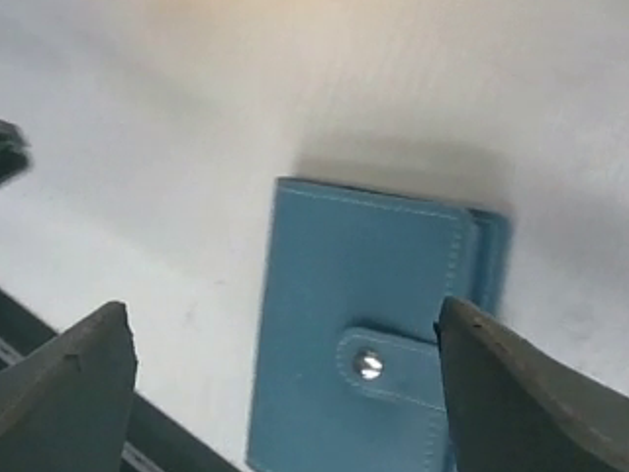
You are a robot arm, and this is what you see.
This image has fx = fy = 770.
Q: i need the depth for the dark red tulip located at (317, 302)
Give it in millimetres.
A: I don't see the dark red tulip anywhere in the frame.
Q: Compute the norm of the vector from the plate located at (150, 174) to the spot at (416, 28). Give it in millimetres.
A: I'd need a view that shows the plate, and this one doesn't.
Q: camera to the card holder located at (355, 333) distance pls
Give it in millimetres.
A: ~244 millimeters.
